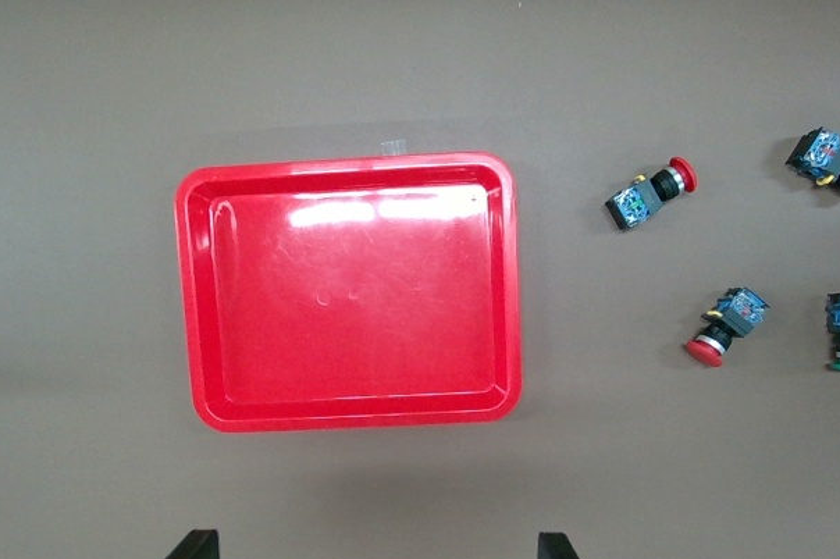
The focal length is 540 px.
* **TCP line-up move for the red tray at (348, 277):** 5.8cm to the left, then 9.2cm up.
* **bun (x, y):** No bun in view.
